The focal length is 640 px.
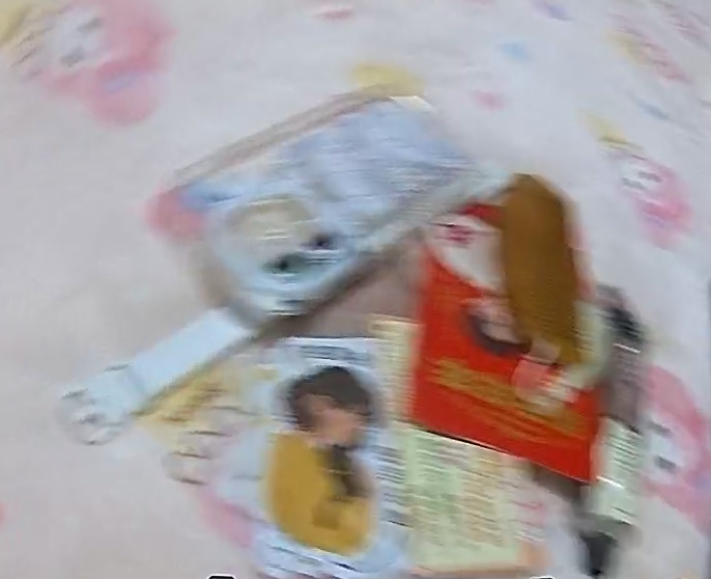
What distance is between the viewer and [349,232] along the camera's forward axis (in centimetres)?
25.5

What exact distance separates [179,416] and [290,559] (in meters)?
0.060

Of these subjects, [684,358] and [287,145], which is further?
[684,358]

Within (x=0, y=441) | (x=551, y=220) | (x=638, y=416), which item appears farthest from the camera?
(x=551, y=220)

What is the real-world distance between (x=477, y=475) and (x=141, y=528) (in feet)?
0.397

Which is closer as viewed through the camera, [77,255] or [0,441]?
[0,441]

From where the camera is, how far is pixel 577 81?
0.421 m

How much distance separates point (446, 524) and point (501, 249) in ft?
0.446

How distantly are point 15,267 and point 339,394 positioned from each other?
127mm

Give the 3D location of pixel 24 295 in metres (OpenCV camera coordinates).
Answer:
(-0.114, -0.003, 0.200)

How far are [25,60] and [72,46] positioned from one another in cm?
2.3

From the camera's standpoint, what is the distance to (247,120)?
0.912 ft

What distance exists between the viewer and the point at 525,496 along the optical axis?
9.09 inches

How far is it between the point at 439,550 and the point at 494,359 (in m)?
0.085

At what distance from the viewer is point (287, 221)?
9.71 inches

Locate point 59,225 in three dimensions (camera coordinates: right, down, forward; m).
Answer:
(-0.109, -0.028, 0.220)

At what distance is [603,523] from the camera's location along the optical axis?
23.8 centimetres

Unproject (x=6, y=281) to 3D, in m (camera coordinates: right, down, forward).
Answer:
(-0.120, -0.008, 0.199)

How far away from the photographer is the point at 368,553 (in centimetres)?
19.4

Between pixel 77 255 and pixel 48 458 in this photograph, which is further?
pixel 77 255

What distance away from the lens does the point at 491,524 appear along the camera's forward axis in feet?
0.709

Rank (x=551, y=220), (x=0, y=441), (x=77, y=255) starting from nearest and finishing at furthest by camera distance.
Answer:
(x=0, y=441) < (x=77, y=255) < (x=551, y=220)

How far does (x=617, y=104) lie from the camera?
43.2 cm
